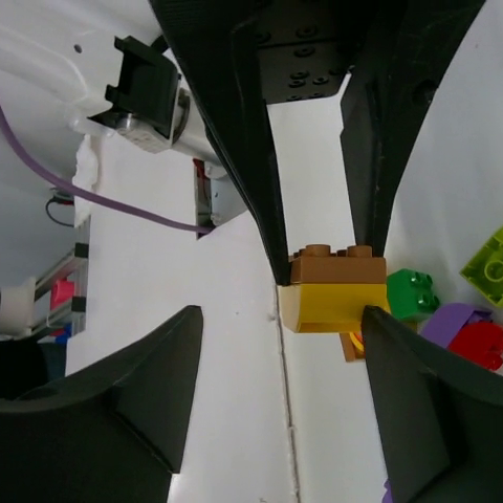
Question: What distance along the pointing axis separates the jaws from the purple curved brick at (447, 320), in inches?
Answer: 2.1 inches

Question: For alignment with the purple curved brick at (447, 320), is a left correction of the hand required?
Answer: no

